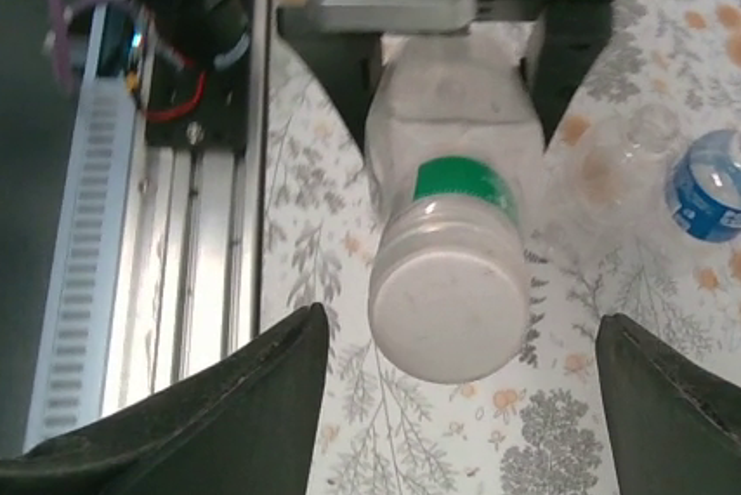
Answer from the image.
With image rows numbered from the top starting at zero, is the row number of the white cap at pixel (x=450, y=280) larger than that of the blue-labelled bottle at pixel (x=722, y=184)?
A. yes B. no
A
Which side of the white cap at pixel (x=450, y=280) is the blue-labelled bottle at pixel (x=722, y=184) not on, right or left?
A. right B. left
B
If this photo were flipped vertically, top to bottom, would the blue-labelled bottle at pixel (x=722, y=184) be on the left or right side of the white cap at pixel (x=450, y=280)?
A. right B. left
A
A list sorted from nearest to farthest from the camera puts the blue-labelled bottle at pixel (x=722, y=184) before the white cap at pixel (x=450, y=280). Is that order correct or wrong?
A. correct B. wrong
B
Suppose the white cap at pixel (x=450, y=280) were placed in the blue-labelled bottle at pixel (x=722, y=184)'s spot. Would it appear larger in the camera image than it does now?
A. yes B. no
B
